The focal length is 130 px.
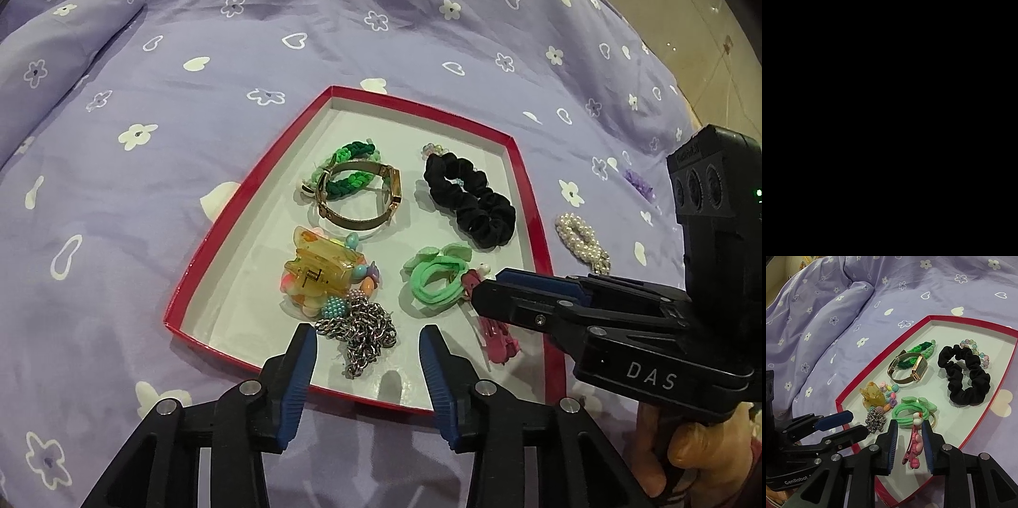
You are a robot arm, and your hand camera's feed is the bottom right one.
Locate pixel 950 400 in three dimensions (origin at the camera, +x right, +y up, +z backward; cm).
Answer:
(7.2, -2.2, -14.3)

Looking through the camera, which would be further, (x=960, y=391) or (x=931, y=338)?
(x=931, y=338)

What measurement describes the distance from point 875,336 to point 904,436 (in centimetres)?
29.6

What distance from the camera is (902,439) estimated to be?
14.4cm

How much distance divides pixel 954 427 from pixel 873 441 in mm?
108

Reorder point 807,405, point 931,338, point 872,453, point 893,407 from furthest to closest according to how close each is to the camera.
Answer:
point 807,405 > point 931,338 > point 893,407 > point 872,453

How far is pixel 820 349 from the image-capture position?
49.5 centimetres

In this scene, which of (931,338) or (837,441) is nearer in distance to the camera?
(837,441)

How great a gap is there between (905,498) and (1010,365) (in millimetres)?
207

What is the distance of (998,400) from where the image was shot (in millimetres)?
108

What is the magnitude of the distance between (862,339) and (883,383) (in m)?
0.229

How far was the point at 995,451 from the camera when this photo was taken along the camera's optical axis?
3.12 inches

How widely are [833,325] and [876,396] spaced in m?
0.498

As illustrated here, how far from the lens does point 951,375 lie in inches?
5.86

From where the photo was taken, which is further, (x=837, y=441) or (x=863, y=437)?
(x=863, y=437)

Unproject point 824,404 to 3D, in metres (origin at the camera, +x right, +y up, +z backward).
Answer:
(-0.170, -0.054, -0.286)

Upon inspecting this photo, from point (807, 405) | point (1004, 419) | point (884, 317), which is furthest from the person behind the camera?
point (884, 317)

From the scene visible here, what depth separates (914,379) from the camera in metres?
0.187

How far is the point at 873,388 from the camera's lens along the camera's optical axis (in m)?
0.192

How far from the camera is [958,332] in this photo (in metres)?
0.216

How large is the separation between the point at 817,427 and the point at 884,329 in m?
0.307

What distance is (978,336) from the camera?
0.181m

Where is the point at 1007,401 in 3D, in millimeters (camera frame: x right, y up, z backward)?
(131, -21, -100)
